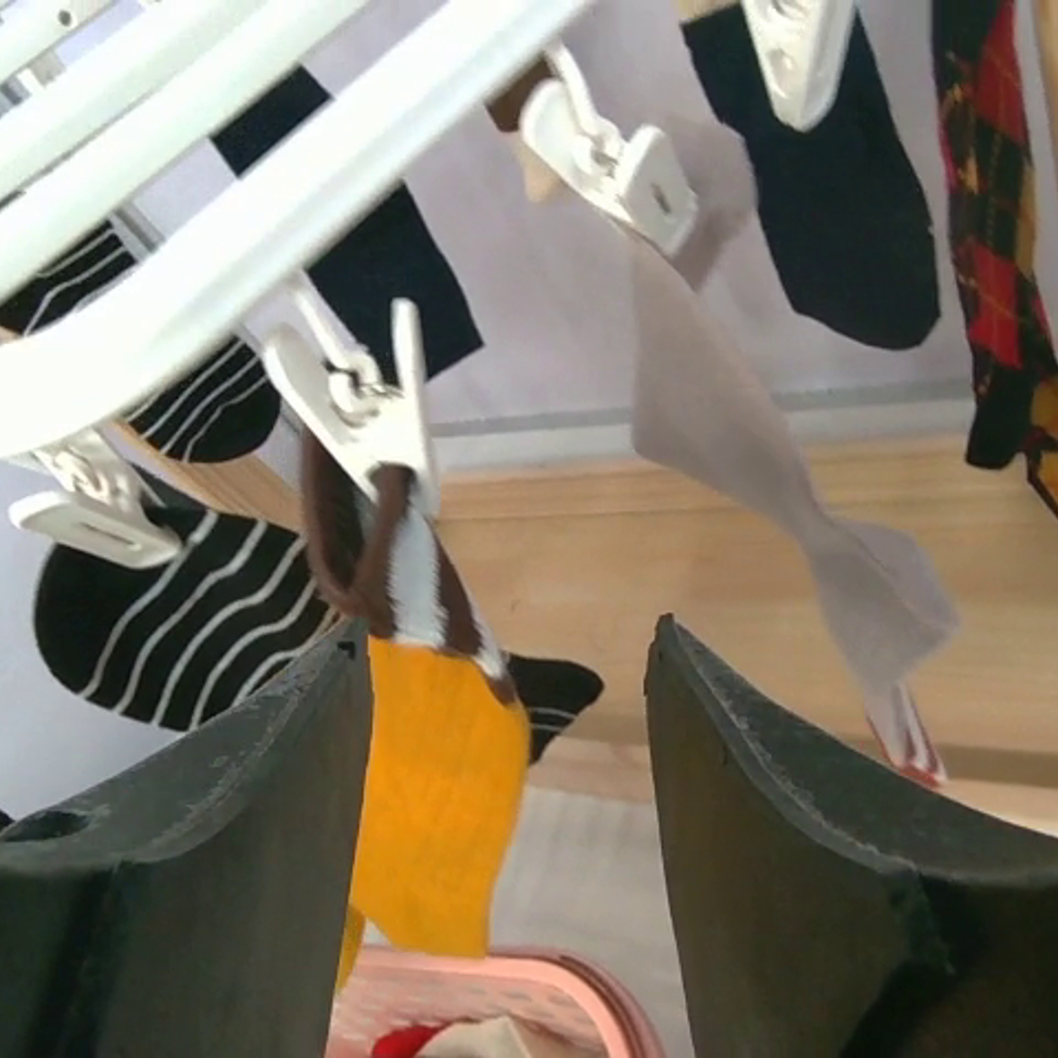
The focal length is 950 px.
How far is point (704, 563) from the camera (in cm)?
66.7
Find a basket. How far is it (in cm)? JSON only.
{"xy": [541, 986], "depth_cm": 37.6}
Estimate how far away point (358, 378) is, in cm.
18.2
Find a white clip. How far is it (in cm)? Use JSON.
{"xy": [624, 175], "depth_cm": 19.0}
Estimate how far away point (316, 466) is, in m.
0.19
